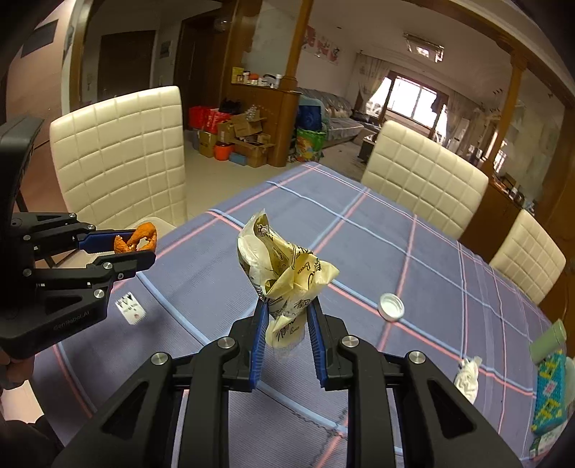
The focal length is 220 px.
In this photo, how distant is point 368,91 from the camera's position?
442.5 cm

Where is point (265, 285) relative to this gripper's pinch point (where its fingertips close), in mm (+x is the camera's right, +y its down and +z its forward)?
(-12, -17, -22)

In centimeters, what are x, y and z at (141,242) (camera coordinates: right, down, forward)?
(-12.5, -0.2, 15.9)

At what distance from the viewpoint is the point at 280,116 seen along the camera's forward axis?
200.0 centimetres

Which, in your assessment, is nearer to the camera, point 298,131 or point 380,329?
point 380,329

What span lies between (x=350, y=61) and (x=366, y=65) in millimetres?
550

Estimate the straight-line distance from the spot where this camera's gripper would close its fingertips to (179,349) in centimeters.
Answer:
14.8

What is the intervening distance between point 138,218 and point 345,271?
60.0 centimetres

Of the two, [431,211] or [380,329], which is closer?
[380,329]

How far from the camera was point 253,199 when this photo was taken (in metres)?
0.413

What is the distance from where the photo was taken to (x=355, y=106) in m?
4.806

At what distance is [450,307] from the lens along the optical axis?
0.303 meters

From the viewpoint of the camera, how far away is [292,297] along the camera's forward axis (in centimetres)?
10.2

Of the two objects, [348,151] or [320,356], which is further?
[348,151]

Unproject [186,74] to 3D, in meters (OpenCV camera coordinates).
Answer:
(-1.581, -2.674, 2.429)

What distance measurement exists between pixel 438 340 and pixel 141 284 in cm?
42.3

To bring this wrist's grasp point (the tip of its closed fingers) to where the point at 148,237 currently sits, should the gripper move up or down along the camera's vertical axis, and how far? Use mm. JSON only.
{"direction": "up", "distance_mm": 43}

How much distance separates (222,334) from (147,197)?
53.8 centimetres

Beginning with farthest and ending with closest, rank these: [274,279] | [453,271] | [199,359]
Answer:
[453,271] > [274,279] > [199,359]

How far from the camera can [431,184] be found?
56.5 centimetres

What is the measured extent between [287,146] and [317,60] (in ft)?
8.221

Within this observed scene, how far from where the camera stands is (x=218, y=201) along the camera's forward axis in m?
1.704

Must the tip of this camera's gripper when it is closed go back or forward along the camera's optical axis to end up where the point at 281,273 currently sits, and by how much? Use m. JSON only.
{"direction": "back", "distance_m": 0.020}

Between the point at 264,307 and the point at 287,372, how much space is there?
0.142 m

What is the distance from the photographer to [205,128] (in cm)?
216.1

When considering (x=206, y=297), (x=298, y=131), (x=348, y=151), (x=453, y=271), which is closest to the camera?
(x=206, y=297)

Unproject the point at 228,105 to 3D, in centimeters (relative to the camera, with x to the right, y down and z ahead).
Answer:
(-65.2, -153.7, 203.6)
